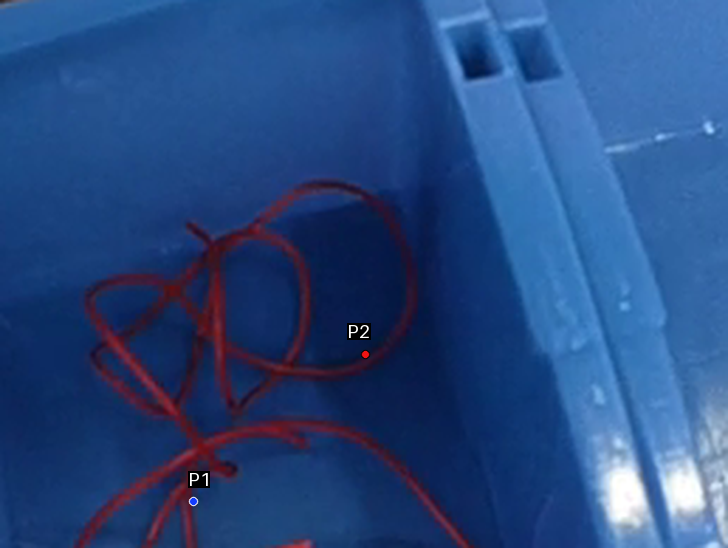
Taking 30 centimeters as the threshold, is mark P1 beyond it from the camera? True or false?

false

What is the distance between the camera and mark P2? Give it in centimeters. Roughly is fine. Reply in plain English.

About 26 centimeters.

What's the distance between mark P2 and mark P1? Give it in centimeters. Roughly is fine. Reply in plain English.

roughly 6 centimeters

